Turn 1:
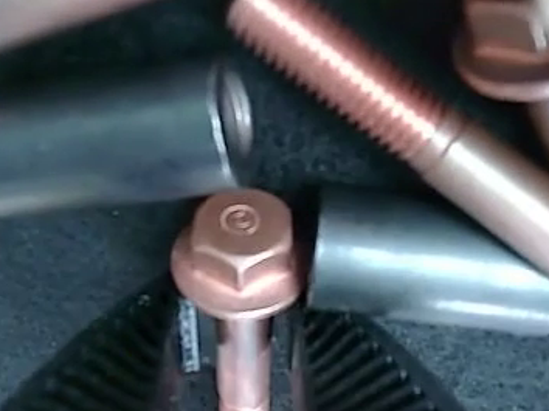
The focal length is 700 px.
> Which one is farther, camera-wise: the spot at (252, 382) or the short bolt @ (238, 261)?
the spot at (252, 382)
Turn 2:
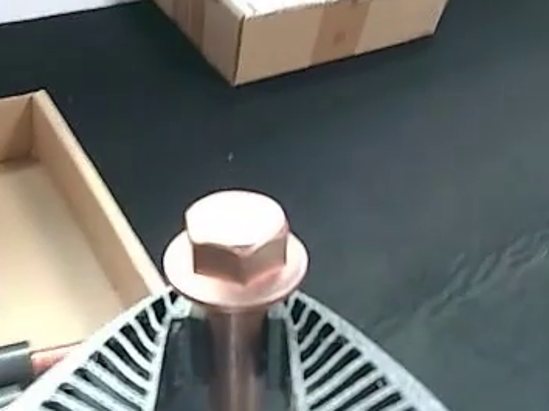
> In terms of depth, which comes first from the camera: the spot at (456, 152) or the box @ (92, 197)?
the box @ (92, 197)
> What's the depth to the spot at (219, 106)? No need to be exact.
470 mm
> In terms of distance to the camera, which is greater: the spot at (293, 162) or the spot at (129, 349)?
the spot at (293, 162)
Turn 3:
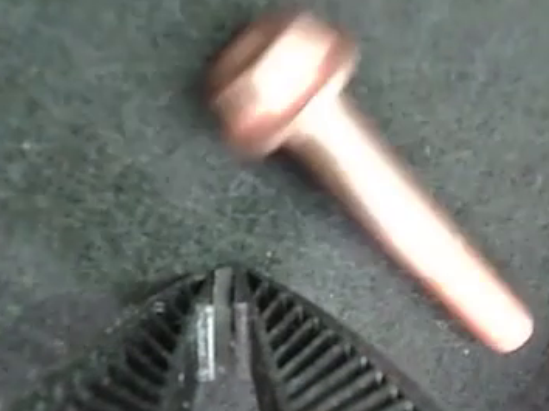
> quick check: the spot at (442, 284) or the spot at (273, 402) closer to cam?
the spot at (273, 402)
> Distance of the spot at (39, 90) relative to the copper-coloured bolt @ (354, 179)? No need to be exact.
52 mm
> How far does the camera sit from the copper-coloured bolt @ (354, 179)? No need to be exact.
119 mm
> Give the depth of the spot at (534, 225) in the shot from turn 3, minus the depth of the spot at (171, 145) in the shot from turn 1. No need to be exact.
46 mm
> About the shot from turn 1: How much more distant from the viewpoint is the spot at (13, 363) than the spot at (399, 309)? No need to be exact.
42 mm
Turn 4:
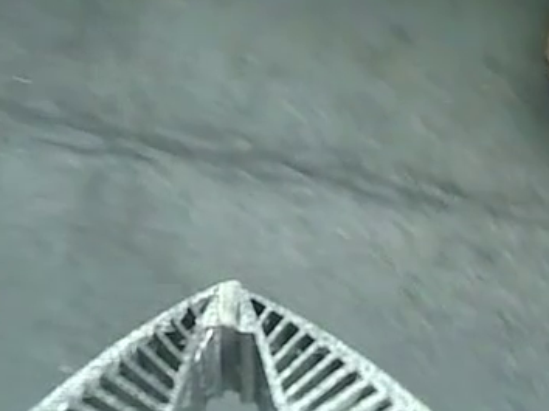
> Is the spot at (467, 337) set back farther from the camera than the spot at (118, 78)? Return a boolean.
false
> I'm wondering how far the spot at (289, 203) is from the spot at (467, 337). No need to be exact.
63 mm
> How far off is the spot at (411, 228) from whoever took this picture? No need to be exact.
207 mm
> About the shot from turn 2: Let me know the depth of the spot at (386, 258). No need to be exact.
402 mm
